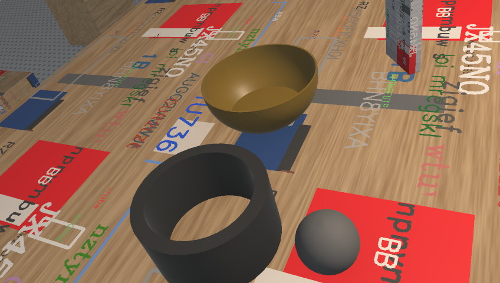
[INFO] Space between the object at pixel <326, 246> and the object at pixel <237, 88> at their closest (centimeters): 9.7
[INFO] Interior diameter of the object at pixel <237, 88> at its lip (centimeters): 10.2
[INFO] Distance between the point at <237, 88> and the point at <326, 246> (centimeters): 21.9
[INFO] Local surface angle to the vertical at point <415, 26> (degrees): 0
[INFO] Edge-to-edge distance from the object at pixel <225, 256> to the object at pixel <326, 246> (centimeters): 1.7
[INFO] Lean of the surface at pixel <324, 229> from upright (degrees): 78
